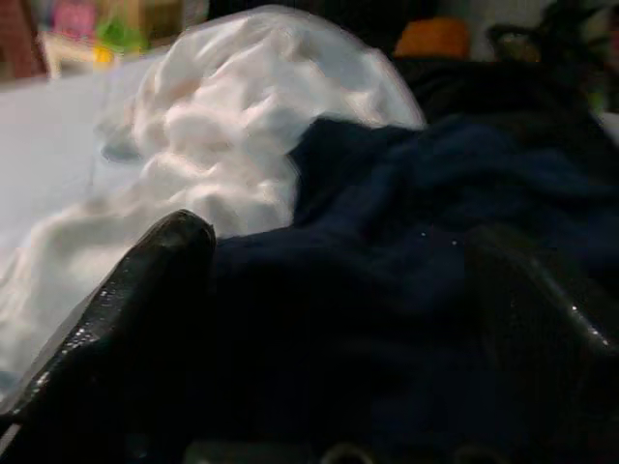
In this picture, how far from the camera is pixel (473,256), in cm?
9.4 centimeters
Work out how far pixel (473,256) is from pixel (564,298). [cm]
2.7 centimeters
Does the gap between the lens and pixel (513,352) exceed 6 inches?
nope
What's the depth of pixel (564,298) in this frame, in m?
0.067 meters
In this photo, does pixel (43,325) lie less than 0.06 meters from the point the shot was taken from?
nope
